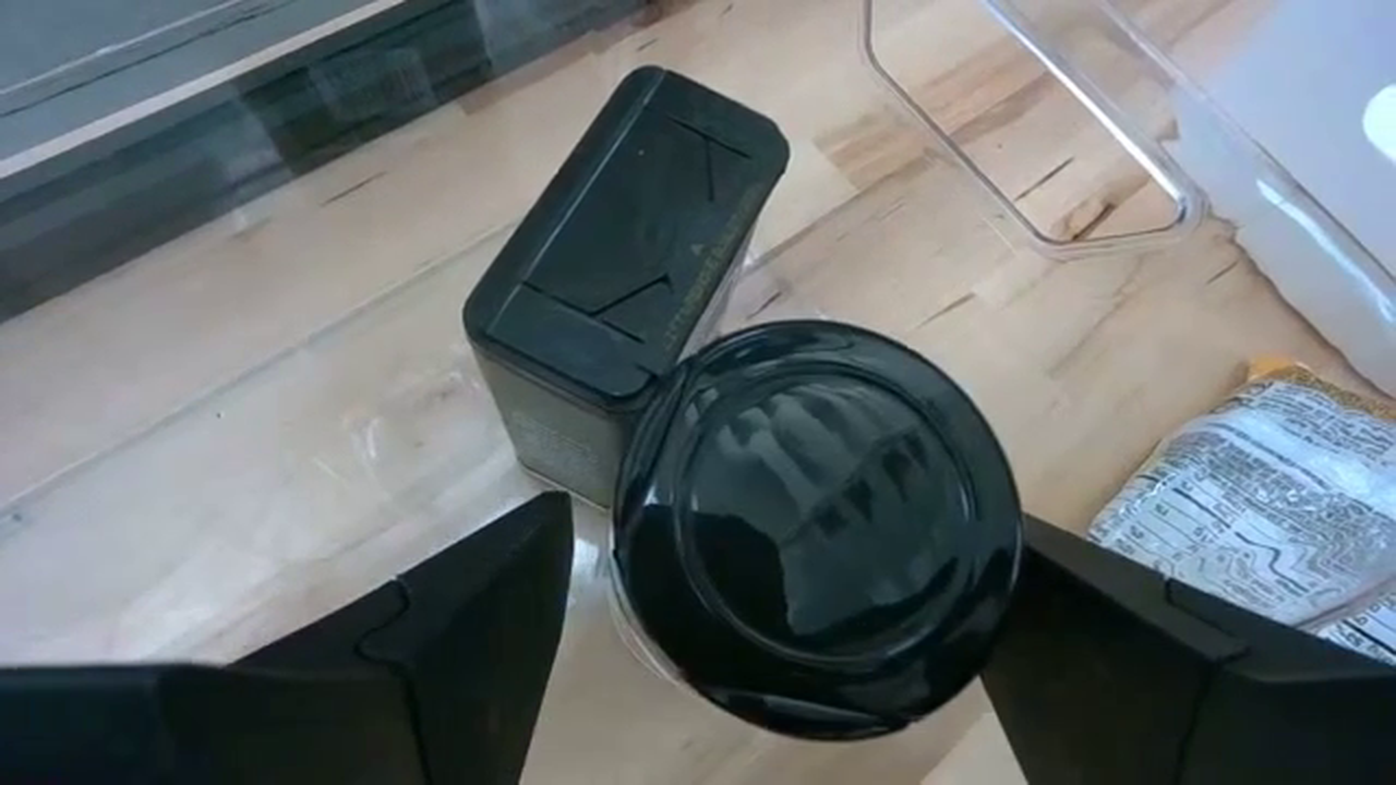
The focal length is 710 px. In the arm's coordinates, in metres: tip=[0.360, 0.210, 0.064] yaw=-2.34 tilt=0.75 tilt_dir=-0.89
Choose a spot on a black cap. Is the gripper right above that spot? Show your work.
Black cap: at (821, 515)
Spot straight below the gripper: (767, 523)
Error right in the image ≈ -0.001 m
Error up in the image ≈ -0.006 m
Image right, in the arm's axes = (cos(yaw), sin(yaw)) = (cos(-2.34), sin(-2.34)) = (-0.696, -0.718)
Image up, in the arm's axes = (-sin(yaw), cos(yaw)) = (0.718, -0.696)
Move = error right · image right + error up · image up = -0.001 · (-0.696, -0.718) + (-0.006) · (0.718, -0.696) = (-0.004, 0.005) m
Target = tip + move = (0.360, 0.210) + (-0.004, 0.005) = (0.356, 0.215) m
Distance to move = √((-0.004)² + 0.005²) = 0.006 m
Lined up (within 0.02 m)? 0.006 < 0.02, so yes
